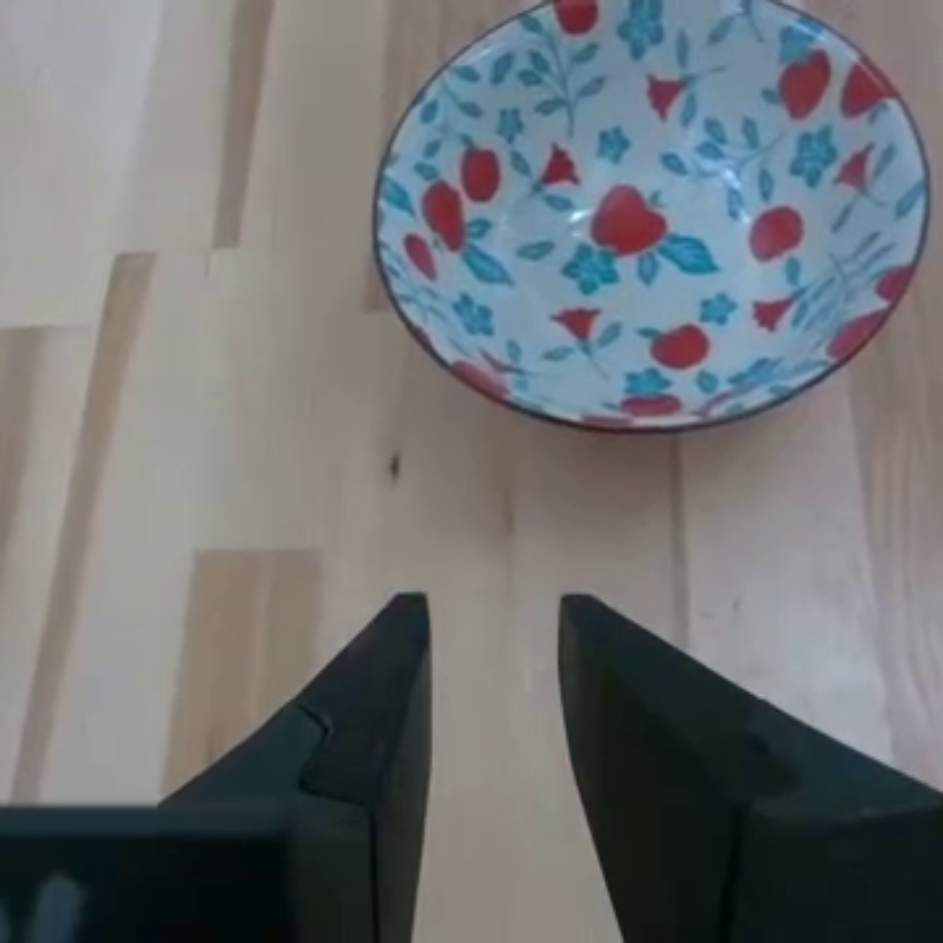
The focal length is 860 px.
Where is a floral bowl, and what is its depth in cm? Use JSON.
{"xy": [650, 200], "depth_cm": 23.7}
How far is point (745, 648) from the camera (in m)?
0.207
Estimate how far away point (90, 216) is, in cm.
28.9
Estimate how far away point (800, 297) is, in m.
0.207
